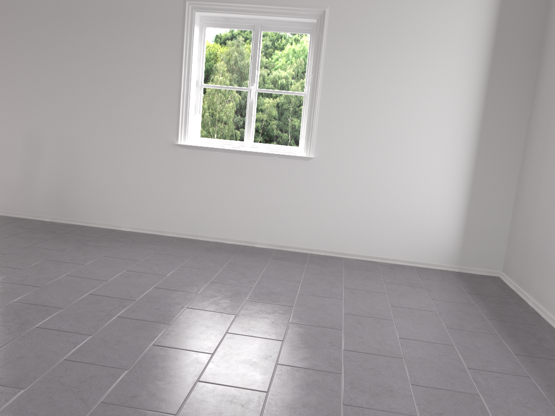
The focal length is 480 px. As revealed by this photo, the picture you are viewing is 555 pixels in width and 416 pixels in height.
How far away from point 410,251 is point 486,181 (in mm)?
854

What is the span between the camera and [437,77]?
3937 millimetres

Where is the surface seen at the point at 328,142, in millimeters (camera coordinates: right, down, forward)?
(436, -567, 4138)

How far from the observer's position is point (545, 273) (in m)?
3.27

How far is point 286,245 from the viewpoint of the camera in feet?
14.2

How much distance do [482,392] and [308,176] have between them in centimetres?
243

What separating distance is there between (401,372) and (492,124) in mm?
2514

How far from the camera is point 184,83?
13.9 feet

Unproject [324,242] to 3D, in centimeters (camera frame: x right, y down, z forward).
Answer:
(42, 31, 428)

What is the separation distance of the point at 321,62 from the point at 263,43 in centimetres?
61

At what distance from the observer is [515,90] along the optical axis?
387 centimetres

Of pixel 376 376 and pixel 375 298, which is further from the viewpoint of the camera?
pixel 375 298

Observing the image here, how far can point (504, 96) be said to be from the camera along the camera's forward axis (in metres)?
3.89

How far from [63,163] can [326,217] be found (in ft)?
8.19

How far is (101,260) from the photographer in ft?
11.6

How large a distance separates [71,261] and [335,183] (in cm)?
219

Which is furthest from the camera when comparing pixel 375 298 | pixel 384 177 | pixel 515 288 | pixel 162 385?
pixel 384 177

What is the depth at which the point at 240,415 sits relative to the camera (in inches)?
71.2

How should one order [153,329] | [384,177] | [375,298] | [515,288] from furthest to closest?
[384,177], [515,288], [375,298], [153,329]

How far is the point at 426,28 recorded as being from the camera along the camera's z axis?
12.8ft

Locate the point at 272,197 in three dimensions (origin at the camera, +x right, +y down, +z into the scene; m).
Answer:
(-0.04, -0.09, 4.28)

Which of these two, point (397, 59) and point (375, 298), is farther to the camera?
point (397, 59)
